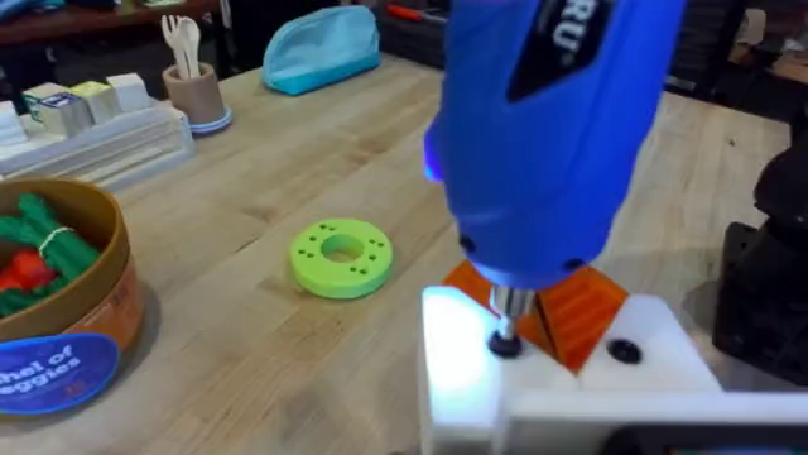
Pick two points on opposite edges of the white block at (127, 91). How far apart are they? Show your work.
Actual size ≈ 3.0 cm
Edge pixels: (116, 96), (144, 86)
Apparent size = √((144 - 116)² + (96 - 86)²) = 30 px
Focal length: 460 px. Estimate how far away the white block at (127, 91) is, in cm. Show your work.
Depth = focal length × actual size / apparent size = 460 × 3.0 / 30 = 46.0 cm
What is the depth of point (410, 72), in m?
0.793
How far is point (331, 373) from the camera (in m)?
0.324
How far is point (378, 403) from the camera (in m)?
0.310
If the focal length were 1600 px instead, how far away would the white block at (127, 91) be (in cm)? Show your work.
Depth = focal length × actual size / apparent size = 1600 × 3.0 / 30 = 160.0 cm
